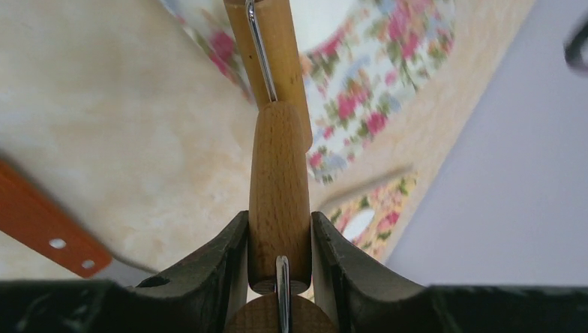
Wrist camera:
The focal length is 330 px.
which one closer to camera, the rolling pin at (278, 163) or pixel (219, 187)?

the rolling pin at (278, 163)

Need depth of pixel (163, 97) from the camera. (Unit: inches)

7.9 in

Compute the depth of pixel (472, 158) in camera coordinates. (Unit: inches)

22.5 in

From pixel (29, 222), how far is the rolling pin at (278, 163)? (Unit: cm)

14.6 cm

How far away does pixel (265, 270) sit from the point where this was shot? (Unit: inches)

4.2 in

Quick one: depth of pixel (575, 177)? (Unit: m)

0.467 m

